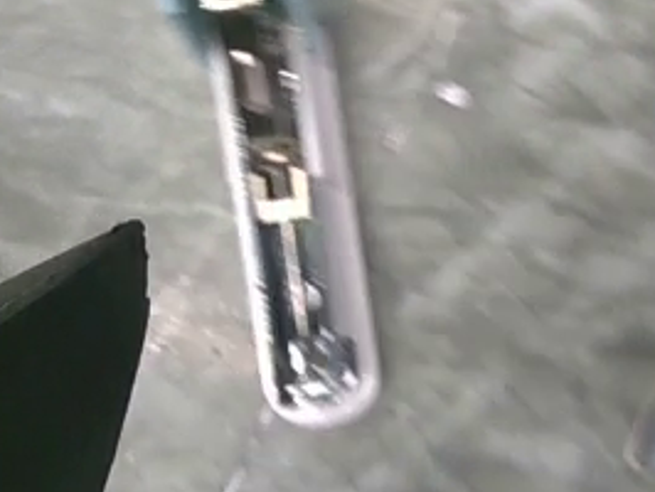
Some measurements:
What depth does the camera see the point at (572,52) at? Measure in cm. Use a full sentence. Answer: From the lens, the point at (572,52) is about 24.6 cm away.
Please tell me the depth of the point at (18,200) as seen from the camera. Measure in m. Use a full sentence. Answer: From the viewpoint of this photo, the point at (18,200) is 0.271 m away.
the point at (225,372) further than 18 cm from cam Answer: yes
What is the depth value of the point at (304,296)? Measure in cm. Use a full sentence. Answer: The z-distance from the camera to the point at (304,296) is 24.3 cm.
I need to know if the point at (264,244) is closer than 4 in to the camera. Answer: no
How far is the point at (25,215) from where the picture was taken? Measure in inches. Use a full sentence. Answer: Looking through the camera, the point at (25,215) is about 10.7 in away.
